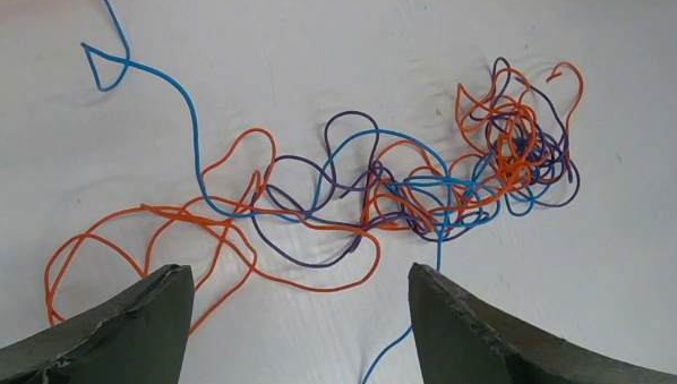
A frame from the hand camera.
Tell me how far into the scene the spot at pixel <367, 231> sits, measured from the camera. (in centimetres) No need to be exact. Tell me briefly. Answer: Roughly 30 centimetres.
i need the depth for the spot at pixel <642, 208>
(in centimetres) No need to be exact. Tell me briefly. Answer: About 36 centimetres from the camera.
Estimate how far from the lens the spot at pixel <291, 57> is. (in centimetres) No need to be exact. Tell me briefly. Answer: That's 30 centimetres.
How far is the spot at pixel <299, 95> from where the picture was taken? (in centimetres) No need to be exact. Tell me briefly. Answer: Approximately 30 centimetres.
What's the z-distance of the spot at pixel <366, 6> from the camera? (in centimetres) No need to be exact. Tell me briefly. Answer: Somewhere near 32 centimetres.
